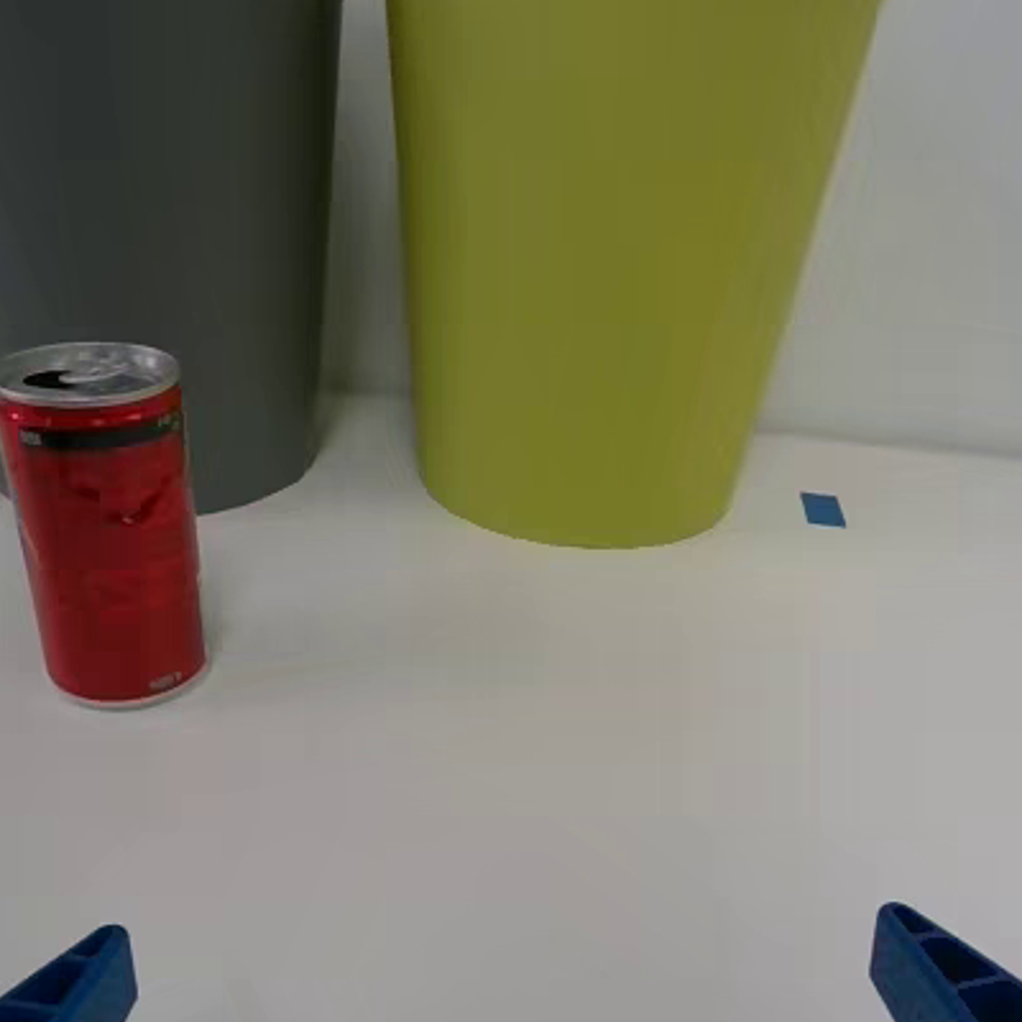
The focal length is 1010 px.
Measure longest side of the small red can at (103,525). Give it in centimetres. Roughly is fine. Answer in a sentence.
The longest visible dimension of the small red can at (103,525) is 11 centimetres.
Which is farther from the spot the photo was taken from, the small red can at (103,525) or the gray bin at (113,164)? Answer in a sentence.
Measured from the camera, the farther of the small red can at (103,525) and the gray bin at (113,164) is the gray bin.
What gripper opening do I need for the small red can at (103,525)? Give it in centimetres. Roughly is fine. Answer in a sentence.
Edge to edge, the small red can at (103,525) spans 5 centimetres.
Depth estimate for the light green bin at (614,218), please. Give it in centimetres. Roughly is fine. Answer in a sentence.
The light green bin at (614,218) lies at roughly 36 centimetres from the camera.
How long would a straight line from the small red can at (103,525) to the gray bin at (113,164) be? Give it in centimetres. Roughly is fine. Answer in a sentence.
The small red can at (103,525) and the gray bin at (113,164) are 15 centimetres apart.
